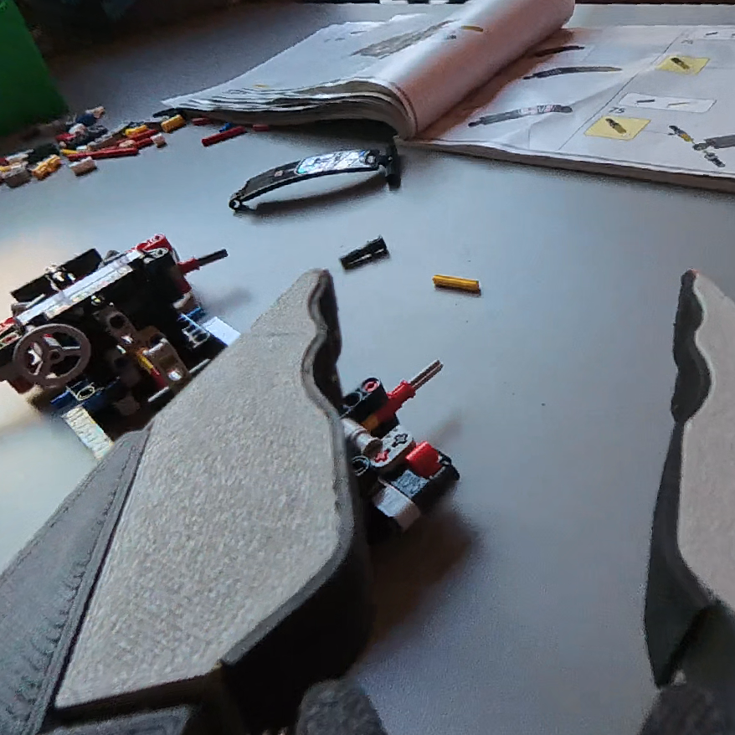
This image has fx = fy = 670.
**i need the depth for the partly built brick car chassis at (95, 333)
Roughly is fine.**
~12 in

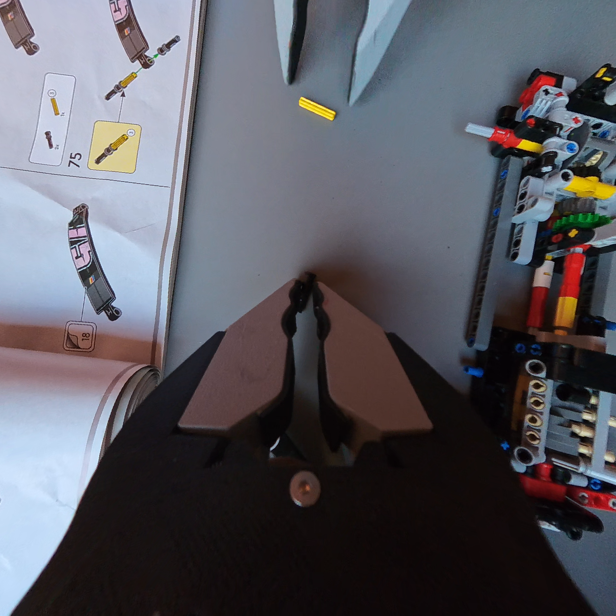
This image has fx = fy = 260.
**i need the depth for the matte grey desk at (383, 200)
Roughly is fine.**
~6 in

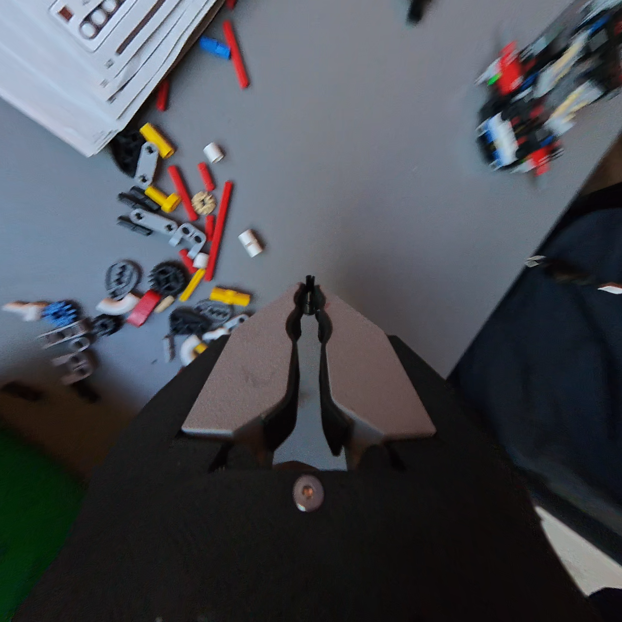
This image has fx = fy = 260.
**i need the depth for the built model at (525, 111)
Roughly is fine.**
~8 in

